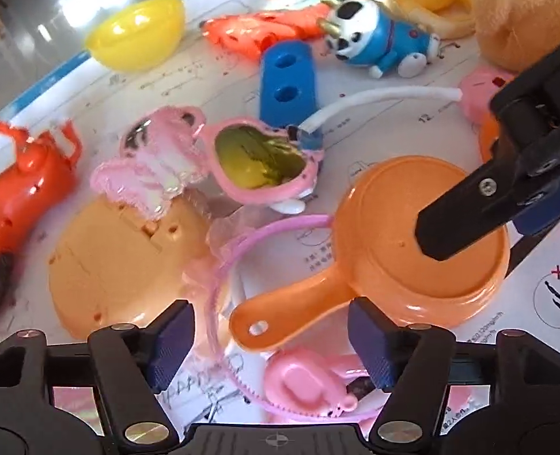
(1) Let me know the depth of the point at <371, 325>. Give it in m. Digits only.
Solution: 0.106
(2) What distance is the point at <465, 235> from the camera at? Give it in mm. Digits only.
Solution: 113
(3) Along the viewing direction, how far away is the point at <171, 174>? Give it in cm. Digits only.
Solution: 18.2
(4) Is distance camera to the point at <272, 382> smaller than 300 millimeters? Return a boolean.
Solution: True
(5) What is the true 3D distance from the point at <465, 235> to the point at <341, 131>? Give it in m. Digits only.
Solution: 0.130
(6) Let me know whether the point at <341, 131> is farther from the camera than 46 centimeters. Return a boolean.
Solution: False
